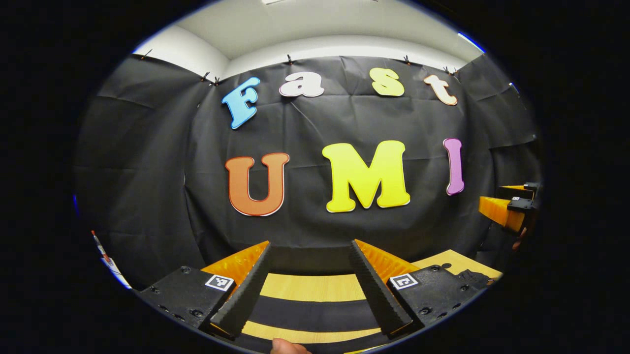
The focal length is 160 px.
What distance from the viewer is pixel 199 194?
61.8cm

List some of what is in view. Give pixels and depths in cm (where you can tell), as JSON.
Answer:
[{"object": "black cloth booth wall", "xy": [344, 221], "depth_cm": 55.8}, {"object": "dark band", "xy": [315, 307]}, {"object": "light wooden tabletop", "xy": [310, 287], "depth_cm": 42.2}]

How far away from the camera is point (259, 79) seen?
64.2 cm

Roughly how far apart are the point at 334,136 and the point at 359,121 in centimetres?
13.2

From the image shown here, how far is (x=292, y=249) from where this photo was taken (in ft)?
1.865

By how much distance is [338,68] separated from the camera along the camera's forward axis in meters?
0.611

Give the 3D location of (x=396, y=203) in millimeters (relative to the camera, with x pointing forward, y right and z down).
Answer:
(545, 318, 102)

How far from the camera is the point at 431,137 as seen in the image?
0.523 m

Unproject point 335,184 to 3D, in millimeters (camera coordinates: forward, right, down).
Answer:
(568, 77, 14)

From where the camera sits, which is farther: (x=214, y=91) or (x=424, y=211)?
(x=214, y=91)

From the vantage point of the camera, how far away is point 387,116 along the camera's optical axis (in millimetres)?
573

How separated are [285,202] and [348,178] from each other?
0.256m

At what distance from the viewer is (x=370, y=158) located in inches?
22.26

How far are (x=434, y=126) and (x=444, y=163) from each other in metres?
0.198

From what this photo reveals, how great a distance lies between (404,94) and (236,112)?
827mm

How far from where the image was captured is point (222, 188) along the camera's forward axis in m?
0.617

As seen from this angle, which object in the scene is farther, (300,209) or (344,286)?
(300,209)
